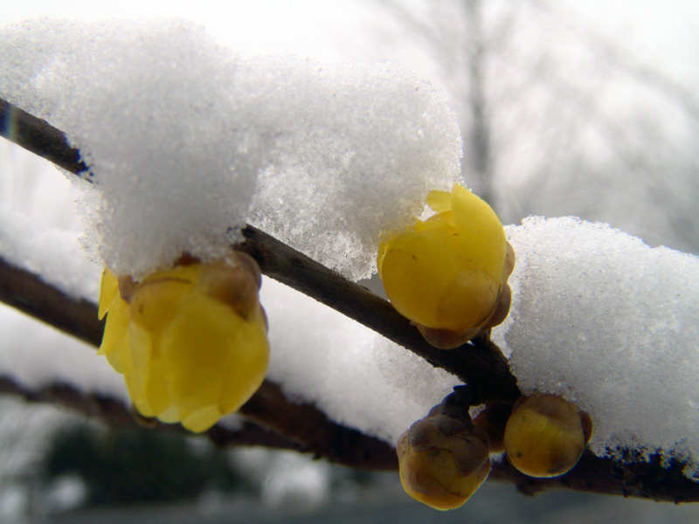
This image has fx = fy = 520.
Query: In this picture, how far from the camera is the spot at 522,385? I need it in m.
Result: 0.068 m
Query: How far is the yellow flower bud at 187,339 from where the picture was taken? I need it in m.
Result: 0.046 m
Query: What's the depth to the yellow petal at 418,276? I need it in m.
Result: 0.053 m
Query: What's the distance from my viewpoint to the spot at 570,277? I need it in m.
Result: 0.068 m
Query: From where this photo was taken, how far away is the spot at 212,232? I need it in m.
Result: 0.051 m
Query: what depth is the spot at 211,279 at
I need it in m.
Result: 0.048 m
